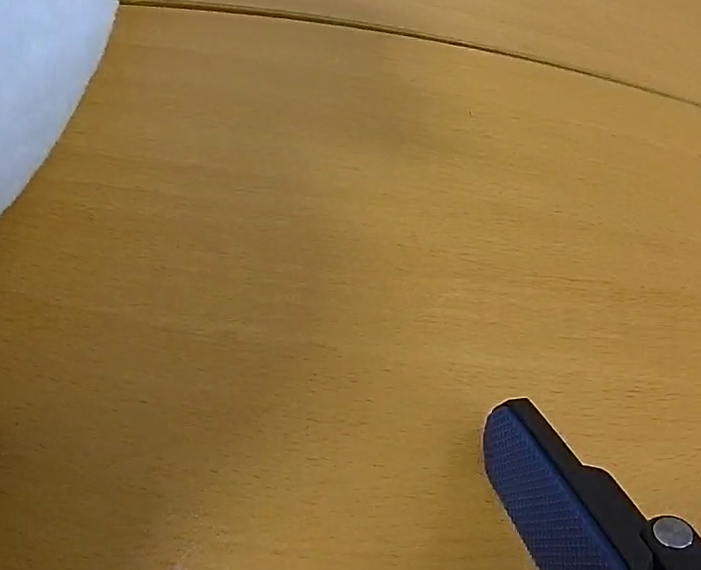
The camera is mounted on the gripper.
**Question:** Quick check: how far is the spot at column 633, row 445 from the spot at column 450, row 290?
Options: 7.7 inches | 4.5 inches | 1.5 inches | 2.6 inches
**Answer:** 2.6 inches

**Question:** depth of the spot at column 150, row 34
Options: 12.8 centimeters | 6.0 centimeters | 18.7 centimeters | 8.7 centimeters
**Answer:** 18.7 centimeters

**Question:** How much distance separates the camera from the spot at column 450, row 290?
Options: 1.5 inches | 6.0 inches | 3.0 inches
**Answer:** 6.0 inches

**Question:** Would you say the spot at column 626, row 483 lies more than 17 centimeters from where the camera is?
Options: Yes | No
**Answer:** No

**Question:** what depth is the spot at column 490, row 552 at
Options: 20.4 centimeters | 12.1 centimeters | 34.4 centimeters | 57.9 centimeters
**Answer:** 12.1 centimeters

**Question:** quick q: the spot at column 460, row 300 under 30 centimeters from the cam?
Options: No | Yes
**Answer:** Yes

